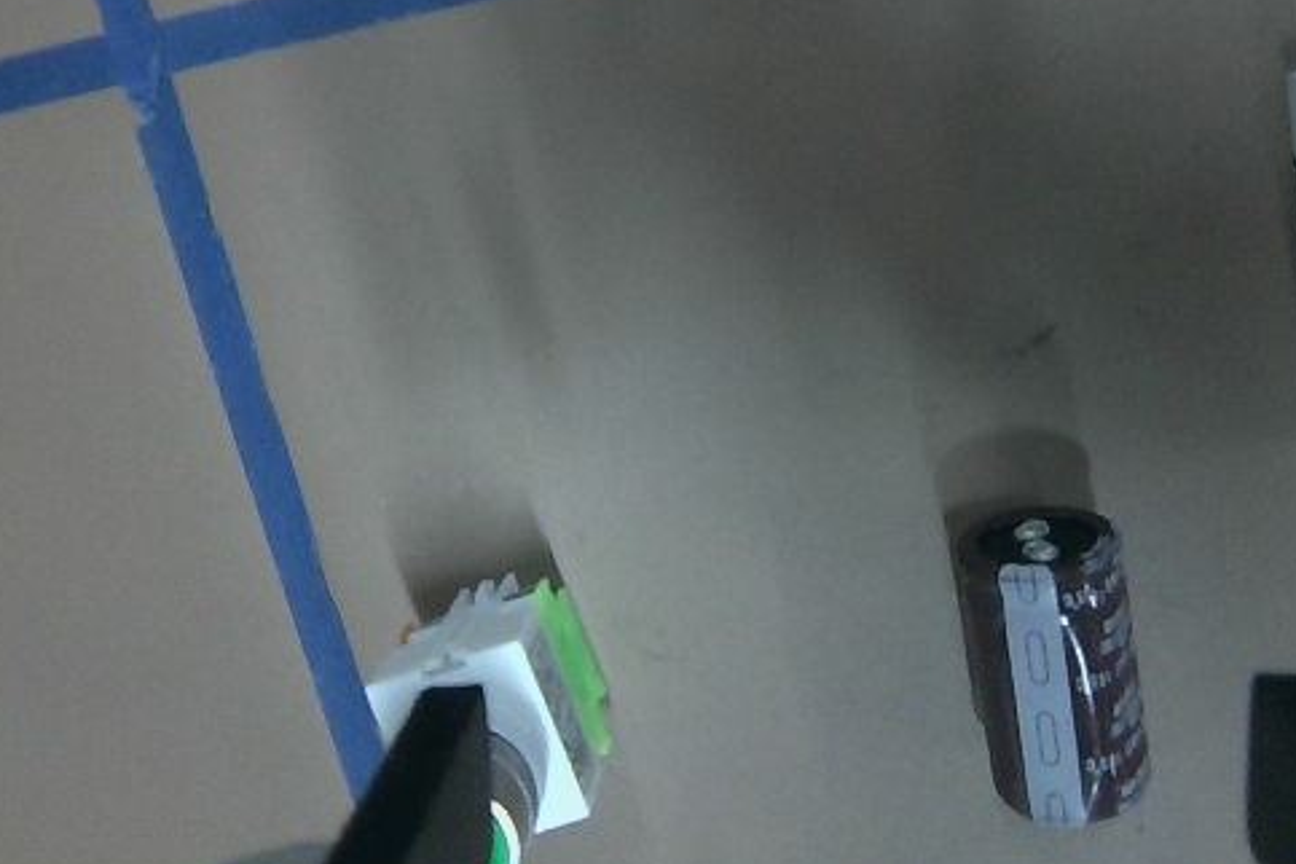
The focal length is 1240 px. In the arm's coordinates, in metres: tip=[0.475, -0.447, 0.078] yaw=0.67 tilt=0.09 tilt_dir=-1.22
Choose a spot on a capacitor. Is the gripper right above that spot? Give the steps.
Capacitor: at (1050, 631)
Going straight down, the gripper lands at: (836, 478)
Offset right in the image ~ 0.036 m
Offset up in the image ~ -0.017 m
Image right, in the arm's axes = (cos(yaw), sin(yaw)) = (cos(0.67), sin(0.67)) = (0.784, 0.621)
Image up, in the arm's axes = (-sin(yaw), cos(yaw)) = (-0.621, 0.784)
Move = offset right * image right + offset up * image up = 0.036 * (0.784, 0.621) + (-0.017) * (-0.621, 0.784) = (0.039, 0.009) m
Goal = tip + move = (0.475, -0.447) + (0.039, 0.009) = (0.514, -0.438) m
Distance to move = sqrt(0.039**2 + 0.009**2) = 0.040 m
Lined up (within 0.02 m)? 0.040 >= 0.02, so no
